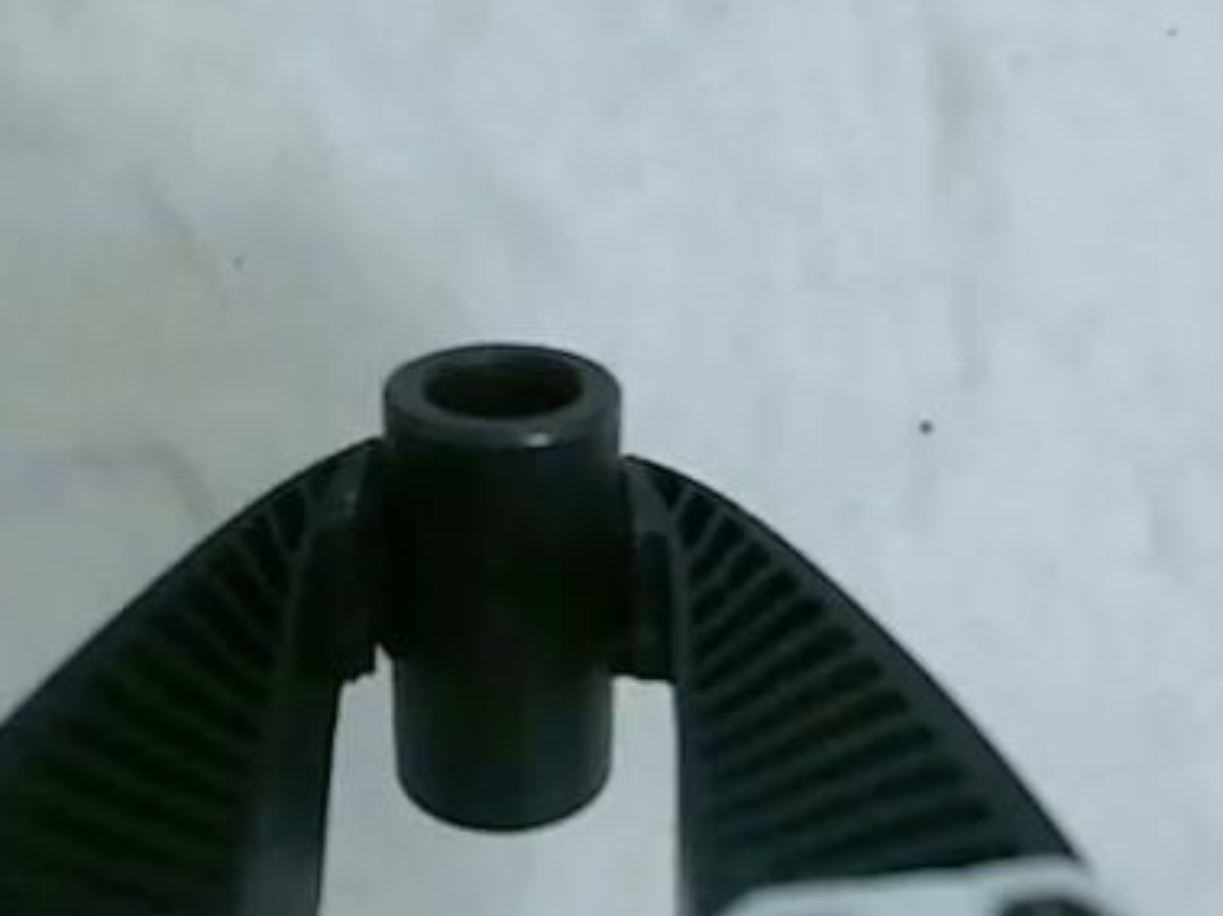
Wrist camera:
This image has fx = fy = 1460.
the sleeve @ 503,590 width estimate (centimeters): 2.1
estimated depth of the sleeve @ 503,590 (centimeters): 11.6
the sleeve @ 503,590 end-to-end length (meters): 0.041
